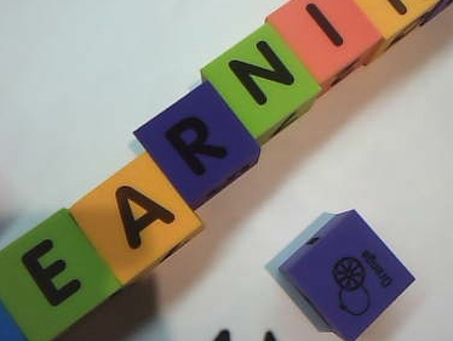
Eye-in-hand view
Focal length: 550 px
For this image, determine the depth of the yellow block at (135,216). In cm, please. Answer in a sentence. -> The camera is separated from the yellow block at (135,216) by 28.9 cm.
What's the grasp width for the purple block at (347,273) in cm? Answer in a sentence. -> In reality, the purple block at (347,273) is 5.4 cm wide.
